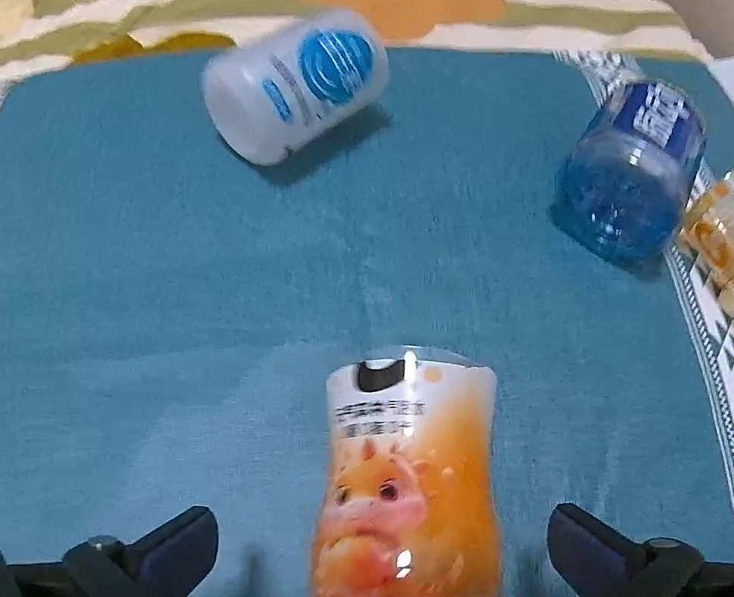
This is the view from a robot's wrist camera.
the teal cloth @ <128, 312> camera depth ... 9.3 inches
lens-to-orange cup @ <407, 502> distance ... 5.8 inches
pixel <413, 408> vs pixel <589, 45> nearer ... Pixel <413, 408>
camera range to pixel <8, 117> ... 11.8 inches
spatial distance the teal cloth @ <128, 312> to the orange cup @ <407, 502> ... 6.1 inches
